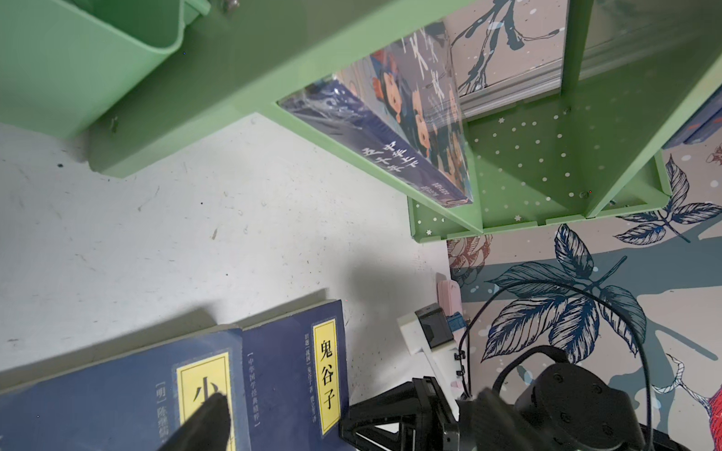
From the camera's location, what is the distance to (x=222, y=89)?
107mm

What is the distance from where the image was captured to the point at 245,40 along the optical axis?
10.3cm

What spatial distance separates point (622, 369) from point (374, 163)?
0.772 m

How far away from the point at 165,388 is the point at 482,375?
793 millimetres

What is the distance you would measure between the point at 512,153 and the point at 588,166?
12.3cm

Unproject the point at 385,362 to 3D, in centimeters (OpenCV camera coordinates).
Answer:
(3.3, 17.5, 42.1)

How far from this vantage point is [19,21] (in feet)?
0.268

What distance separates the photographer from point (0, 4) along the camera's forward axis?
0.251 feet

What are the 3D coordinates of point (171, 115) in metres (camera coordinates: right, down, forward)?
(-0.077, -0.042, 0.122)

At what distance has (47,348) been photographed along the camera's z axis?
137mm

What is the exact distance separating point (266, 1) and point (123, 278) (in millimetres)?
156

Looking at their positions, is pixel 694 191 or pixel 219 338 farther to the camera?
pixel 694 191

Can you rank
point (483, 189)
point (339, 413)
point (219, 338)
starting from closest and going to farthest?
point (219, 338) → point (339, 413) → point (483, 189)

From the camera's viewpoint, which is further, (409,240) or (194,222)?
(409,240)

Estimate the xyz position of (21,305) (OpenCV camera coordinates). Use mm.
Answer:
(-152, 34, 131)

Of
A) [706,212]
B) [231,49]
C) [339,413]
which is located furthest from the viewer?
[706,212]

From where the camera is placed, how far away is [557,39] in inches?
27.70

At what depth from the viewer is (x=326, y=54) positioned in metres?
0.090

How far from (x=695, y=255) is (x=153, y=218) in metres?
0.882

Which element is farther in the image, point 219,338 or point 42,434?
point 219,338

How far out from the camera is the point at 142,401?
15.4 centimetres

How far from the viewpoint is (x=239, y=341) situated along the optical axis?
0.208 m

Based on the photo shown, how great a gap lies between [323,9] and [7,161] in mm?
161
